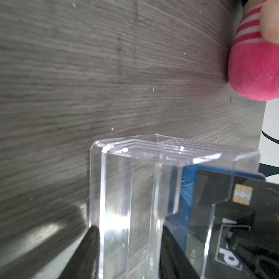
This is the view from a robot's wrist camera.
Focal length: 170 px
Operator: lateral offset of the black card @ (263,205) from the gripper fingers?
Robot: 80 millimetres to the right
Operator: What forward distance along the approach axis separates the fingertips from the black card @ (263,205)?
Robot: approx. 7 millimetres
